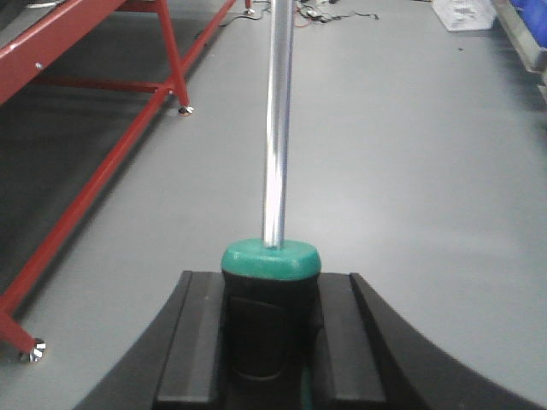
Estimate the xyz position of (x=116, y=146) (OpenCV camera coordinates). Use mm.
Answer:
(-660, -188, 1794)

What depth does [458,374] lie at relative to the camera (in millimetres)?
72

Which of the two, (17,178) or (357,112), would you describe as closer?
(17,178)

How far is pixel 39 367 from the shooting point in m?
1.27

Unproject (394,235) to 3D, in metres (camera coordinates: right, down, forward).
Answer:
(0.447, 0.164, 1.552)

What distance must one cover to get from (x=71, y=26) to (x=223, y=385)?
1416 millimetres

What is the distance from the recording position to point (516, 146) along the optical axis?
1.89 meters

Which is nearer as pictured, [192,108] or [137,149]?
[137,149]

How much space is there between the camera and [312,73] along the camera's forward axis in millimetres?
2433

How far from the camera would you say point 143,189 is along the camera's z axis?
179.9 cm

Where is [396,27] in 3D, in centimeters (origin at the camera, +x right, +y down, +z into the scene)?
(82.4, -109.2, 283.8)

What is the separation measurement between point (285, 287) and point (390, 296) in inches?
53.73

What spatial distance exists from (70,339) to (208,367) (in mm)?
1461

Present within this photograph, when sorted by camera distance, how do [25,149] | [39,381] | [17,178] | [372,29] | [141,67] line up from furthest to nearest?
[372,29], [141,67], [25,149], [17,178], [39,381]

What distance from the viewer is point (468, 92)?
7.313 ft

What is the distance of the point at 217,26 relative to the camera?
8.946ft

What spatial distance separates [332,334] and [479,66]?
2.72 m

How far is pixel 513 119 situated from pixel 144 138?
1.78 meters

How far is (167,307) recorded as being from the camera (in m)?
0.10

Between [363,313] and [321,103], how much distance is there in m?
2.18

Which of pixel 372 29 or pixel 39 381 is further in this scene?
pixel 372 29

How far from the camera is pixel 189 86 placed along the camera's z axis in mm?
2387

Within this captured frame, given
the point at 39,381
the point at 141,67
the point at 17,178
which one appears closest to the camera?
the point at 39,381
